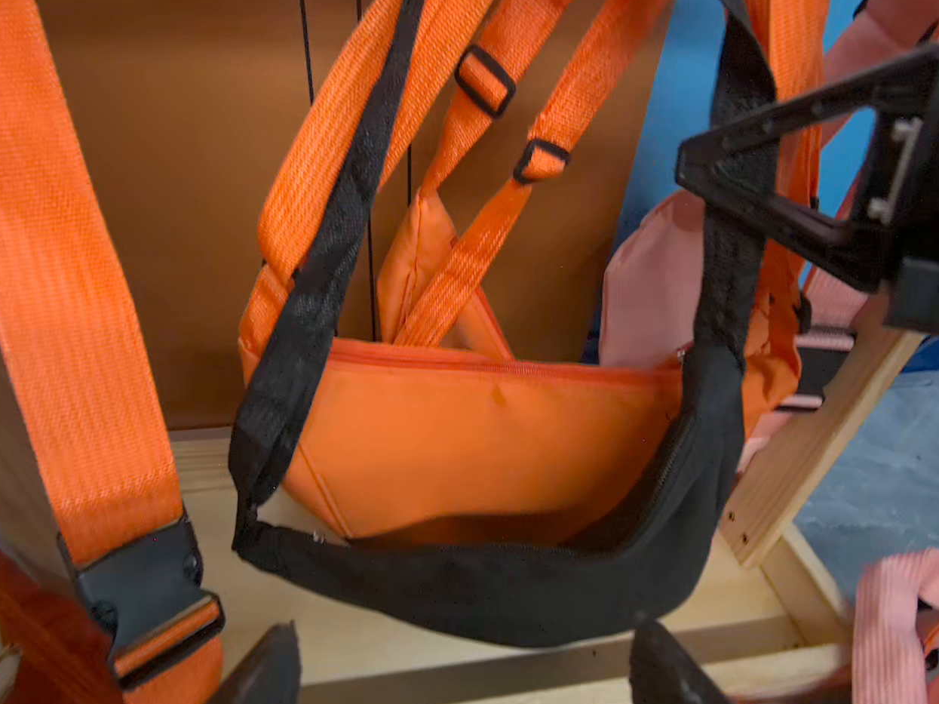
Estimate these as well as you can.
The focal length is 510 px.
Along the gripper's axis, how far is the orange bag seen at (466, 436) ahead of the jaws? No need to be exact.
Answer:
18 centimeters.
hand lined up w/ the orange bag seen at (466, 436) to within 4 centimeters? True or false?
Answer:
False.
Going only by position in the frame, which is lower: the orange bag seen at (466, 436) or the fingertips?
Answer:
The fingertips.
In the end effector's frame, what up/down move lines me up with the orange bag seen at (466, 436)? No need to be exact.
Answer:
Down: 8 centimeters.
